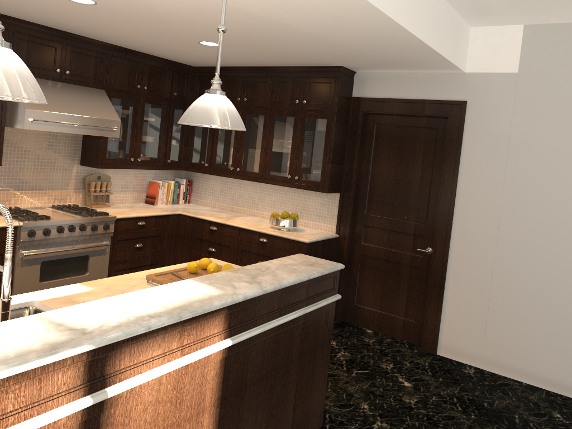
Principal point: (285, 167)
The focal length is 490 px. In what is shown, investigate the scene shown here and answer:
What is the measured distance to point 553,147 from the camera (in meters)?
4.05

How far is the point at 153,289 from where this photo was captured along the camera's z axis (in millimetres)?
2089

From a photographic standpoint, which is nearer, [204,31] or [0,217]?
[204,31]

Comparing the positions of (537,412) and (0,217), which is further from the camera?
(0,217)

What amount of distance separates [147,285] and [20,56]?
2.65m

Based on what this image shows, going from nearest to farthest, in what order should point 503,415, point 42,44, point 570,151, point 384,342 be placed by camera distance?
point 503,415
point 570,151
point 42,44
point 384,342

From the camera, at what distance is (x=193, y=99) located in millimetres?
5903

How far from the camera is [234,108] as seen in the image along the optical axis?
7.44 feet

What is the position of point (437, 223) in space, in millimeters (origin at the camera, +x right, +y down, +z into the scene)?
(1400, 510, 4551)

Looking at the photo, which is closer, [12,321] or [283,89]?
[12,321]

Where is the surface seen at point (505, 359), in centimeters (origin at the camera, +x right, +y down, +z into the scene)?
(188, 164, 421)

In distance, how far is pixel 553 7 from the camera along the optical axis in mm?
3688

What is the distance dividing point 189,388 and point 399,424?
1921mm

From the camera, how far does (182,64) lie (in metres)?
5.73

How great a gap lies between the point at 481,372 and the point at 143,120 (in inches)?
162

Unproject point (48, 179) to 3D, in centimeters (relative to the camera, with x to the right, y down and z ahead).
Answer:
(-234, 12, 486)

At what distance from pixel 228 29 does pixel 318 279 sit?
2050mm

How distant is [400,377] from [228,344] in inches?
94.6

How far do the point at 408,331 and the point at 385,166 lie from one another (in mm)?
1621

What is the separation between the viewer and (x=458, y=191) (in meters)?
4.46

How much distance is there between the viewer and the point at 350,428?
3163 mm

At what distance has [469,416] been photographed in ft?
11.4

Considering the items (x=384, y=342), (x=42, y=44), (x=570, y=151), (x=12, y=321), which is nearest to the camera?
(x=12, y=321)
